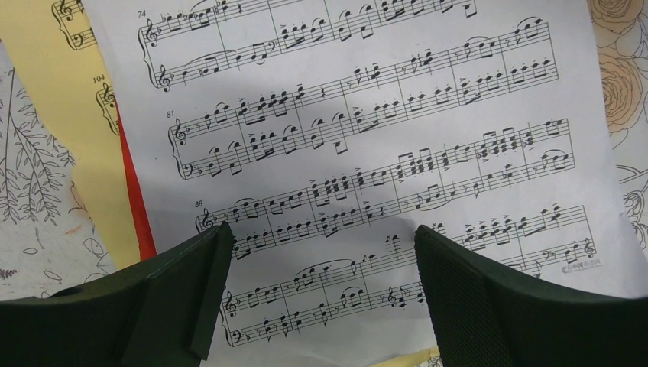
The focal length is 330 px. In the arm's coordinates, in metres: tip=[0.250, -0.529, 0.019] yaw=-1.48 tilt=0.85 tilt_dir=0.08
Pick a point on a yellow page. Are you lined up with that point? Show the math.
Yellow page: pixel (46, 100)
Going straight down, the gripper lands at: (320, 227)
Error right in the image ≈ -0.125 m
Error up in the image ≈ 0.058 m
Image right, in the arm's axes = (cos(yaw), sin(yaw)) = (cos(-1.48), sin(-1.48)) = (0.091, -0.996)
Image up, in the arm's axes = (-sin(yaw), cos(yaw)) = (0.996, 0.091)
Move = error right * image right + error up * image up = -0.125 * (0.091, -0.996) + 0.058 * (0.996, 0.091) = (0.046, 0.130) m
Target = tip + move = (0.250, -0.529) + (0.046, 0.130) = (0.296, -0.399) m
Distance to move = sqrt(0.046^2 + 0.130^2) = 0.138 m
Lined up (within 0.02 m)? 0.138 >= 0.02, so no
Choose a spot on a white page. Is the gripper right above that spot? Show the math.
White page: pixel (367, 115)
Going straight down, the gripper lands at: (320, 227)
Error right in the image ≈ 0.020 m
Error up in the image ≈ 0.050 m
Image right, in the arm's axes = (cos(yaw), sin(yaw)) = (cos(-1.48), sin(-1.48)) = (0.091, -0.996)
Image up, in the arm's axes = (-sin(yaw), cos(yaw)) = (0.996, 0.091)
Move = error right * image right + error up * image up = 0.020 * (0.091, -0.996) + 0.050 * (0.996, 0.091) = (0.052, -0.015) m
Target = tip + move = (0.250, -0.529) + (0.052, -0.015) = (0.302, -0.544) m
Distance to move = sqrt(0.052^2 + (-0.015)^2) = 0.054 m
Lined up (within 0.02 m)? 0.054 >= 0.02, so no
